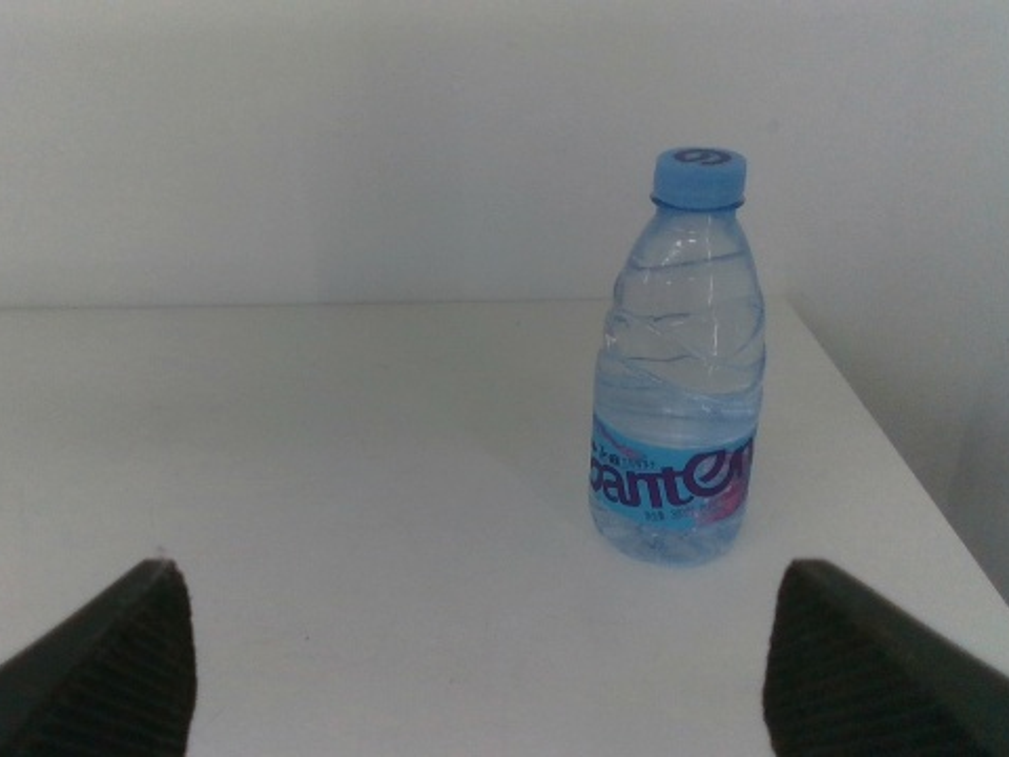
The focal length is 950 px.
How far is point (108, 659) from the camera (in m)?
0.093
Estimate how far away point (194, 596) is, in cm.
38.8
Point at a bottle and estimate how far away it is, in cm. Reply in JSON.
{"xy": [680, 354], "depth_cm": 36.1}
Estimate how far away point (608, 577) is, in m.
0.393
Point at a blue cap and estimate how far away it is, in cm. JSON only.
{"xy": [698, 171], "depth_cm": 33.5}
